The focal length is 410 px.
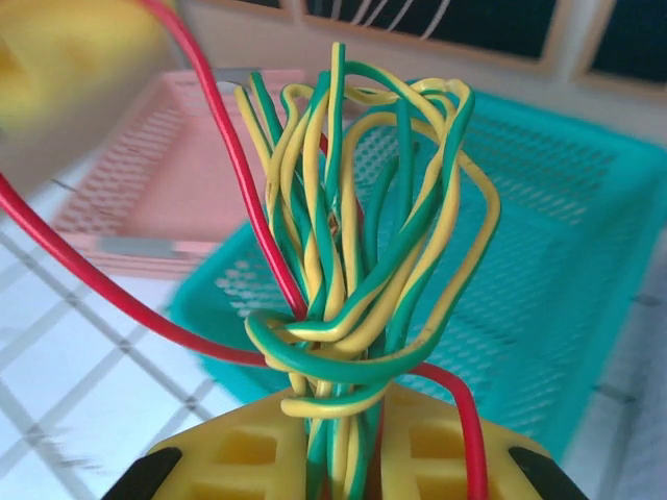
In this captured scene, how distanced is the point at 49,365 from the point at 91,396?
6.5 centimetres

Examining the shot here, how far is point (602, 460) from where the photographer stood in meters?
0.294

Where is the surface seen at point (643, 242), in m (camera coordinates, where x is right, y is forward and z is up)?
(0.212, 0.278, 0.008)

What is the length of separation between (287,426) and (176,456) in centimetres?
1.8

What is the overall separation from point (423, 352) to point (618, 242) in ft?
1.083

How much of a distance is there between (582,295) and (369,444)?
0.313 meters

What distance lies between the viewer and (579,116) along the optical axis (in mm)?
420

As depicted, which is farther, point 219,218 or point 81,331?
point 219,218

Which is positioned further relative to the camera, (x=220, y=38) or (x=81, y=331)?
(x=220, y=38)

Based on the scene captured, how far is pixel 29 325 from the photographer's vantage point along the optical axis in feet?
1.417

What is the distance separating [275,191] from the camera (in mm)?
77

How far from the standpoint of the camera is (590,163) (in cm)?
36.6

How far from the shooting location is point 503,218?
0.436m

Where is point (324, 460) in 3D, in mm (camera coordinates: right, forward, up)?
(-1, 63, -32)

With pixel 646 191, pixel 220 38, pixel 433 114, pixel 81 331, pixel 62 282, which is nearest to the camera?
pixel 433 114

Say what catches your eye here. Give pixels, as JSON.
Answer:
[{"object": "cables", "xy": [360, 260]}, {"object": "red cable", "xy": [246, 198]}]

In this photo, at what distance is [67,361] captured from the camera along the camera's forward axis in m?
0.399

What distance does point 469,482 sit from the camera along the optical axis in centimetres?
5.7
